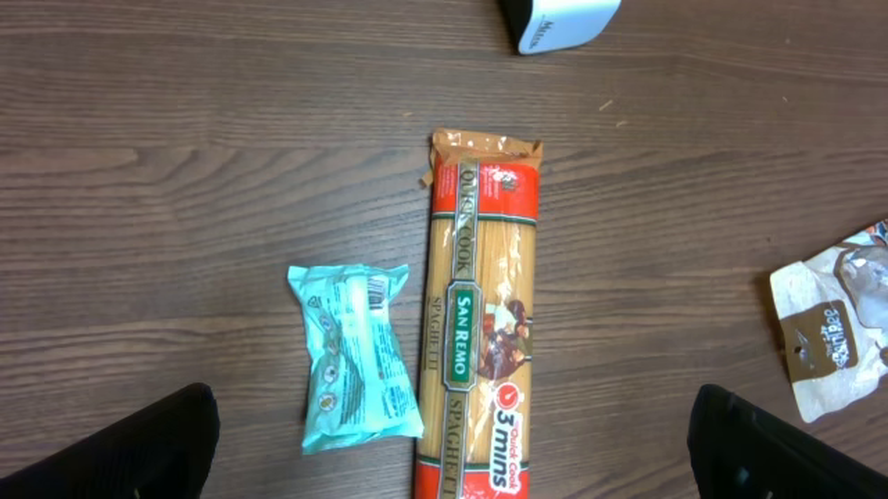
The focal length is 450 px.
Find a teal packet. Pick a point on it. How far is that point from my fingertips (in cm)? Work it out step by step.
Where the fingertips would meet: at (441, 410), depth ≈ 9.5 cm
Teal packet: at (362, 399), depth ≈ 30.5 cm
Forward = object depth - fingertip depth = 30.5 - 9.5 = 21.0 cm
Right of the fingertips ≈ -5.5 cm
Down from the fingertips ≈ 6.7 cm
Straight-line distance = sqrt(forward^2 + right^2 + down^2) = sqrt(21.0^2 + (-5.5)^2 + 6.7^2) = 22.7 cm
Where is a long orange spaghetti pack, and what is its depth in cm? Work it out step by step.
Pixel: (473, 445)
Edges: (425, 313), (532, 318)
Apparent size = sqrt((532 - 425)^2 + (318 - 313)^2) = 107 px
Actual size ≈ 8.1 cm
Depth = focal length * actual size / apparent size = 450 * 8.1 / 107 = 34.1 cm
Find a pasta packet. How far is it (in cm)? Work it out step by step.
Pixel: (830, 289)
Edges: (827, 249), (859, 398)
Apparent size = sqrt((859 - 827)^2 + (398 - 249)^2) = 152 px
Actual size ≈ 14.9 cm
Depth = focal length * actual size / apparent size = 450 * 14.9 / 152 = 44.1 cm
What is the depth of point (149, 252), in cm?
31.3
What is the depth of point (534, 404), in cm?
37.0
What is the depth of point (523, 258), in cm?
34.9
